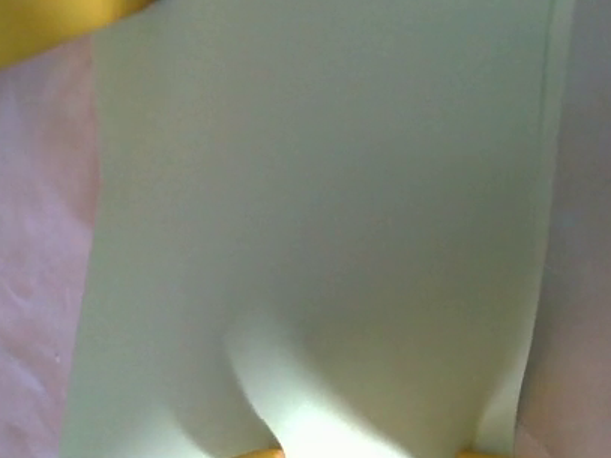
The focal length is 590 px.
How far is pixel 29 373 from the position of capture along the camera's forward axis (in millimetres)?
165

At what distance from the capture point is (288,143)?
0.10 m

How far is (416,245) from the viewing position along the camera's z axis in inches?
3.36

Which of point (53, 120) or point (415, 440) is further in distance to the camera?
point (53, 120)

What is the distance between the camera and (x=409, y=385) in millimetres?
90

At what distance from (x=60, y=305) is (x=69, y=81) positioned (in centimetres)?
5.4

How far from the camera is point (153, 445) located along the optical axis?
0.439 feet

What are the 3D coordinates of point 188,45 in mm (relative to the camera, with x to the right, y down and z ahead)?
(-20, -31, 106)

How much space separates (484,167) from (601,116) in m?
0.02

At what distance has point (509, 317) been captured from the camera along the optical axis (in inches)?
3.11

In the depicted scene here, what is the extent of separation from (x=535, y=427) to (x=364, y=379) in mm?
28

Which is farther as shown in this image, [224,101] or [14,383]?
[14,383]

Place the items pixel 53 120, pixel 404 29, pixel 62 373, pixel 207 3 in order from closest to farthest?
1. pixel 404 29
2. pixel 207 3
3. pixel 53 120
4. pixel 62 373

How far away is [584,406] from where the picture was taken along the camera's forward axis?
2.97 inches

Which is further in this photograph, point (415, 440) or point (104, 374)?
point (104, 374)

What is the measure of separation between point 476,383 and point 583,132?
0.125ft

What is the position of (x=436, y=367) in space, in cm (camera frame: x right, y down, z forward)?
(2.0, 2.1, 8.7)

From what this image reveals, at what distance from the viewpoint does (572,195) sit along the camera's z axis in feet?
0.23

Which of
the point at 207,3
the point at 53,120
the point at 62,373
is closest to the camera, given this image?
the point at 207,3

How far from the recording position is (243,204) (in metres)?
0.10

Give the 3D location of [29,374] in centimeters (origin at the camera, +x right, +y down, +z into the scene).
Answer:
(-7.4, 3.9, 16.6)

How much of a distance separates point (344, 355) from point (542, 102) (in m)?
0.05
